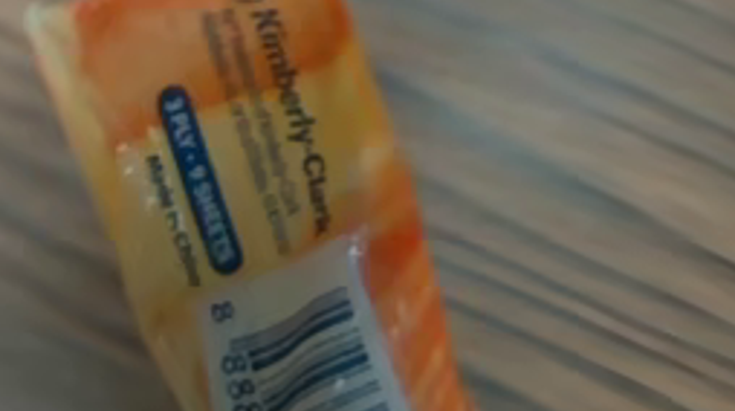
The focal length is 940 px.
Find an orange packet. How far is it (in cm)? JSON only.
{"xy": [204, 62], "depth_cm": 7.7}
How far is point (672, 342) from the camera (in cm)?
13.3
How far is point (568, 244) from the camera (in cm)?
13.1
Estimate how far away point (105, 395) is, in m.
0.12
